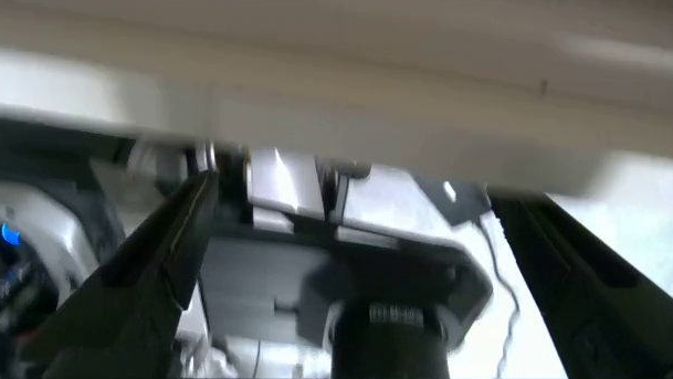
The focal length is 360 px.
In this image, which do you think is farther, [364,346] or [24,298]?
[24,298]

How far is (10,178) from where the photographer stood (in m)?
0.285

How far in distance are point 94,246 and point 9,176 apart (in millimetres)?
85

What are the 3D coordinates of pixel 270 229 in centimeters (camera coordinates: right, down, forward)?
(-5.1, 3.0, 27.4)

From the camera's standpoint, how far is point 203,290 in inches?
11.89

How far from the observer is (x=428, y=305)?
27.3cm

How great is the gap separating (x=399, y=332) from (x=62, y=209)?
0.287m

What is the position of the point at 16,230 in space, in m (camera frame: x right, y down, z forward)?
(-0.275, 0.035, 0.302)

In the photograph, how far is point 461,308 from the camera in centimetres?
27.9

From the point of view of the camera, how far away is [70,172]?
11.49 inches

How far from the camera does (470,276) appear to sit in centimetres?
27.4

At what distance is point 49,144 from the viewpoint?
30.0 centimetres

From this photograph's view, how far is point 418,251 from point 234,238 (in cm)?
13.7

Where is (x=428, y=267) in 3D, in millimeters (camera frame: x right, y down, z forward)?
(67, 58, 267)

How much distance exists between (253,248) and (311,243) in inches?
1.72

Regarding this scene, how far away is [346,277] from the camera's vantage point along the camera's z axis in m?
0.276

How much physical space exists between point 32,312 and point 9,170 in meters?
0.151

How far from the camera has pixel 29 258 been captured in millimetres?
327

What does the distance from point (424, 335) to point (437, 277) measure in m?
0.042
